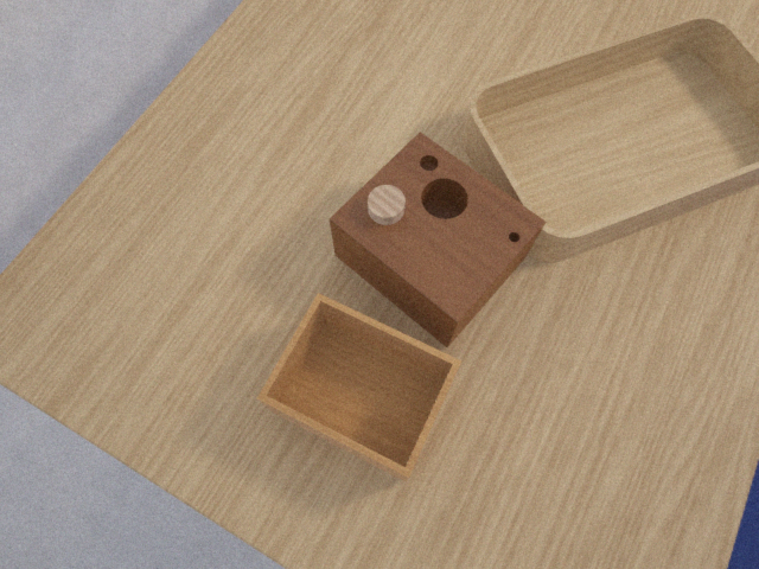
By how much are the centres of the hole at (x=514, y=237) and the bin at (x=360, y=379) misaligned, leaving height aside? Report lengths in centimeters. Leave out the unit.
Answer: 17.4
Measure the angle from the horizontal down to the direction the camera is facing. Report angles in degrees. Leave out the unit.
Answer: 68
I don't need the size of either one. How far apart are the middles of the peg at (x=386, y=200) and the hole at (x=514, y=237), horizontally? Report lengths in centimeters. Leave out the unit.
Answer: 11.1
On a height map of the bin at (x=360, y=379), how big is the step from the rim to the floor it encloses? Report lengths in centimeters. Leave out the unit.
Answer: 5.6
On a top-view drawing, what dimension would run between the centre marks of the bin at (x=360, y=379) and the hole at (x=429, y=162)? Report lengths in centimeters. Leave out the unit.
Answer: 20.0
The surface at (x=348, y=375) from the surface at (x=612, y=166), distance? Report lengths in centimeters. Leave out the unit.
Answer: 34.6
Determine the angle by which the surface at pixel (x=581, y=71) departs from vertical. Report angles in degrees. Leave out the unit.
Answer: 0
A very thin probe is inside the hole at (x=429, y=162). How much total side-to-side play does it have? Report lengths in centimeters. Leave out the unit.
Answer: 1.7
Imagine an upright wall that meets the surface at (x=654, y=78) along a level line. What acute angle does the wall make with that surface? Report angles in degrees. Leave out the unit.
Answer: 90
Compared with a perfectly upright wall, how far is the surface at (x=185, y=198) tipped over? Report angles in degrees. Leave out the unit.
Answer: 90
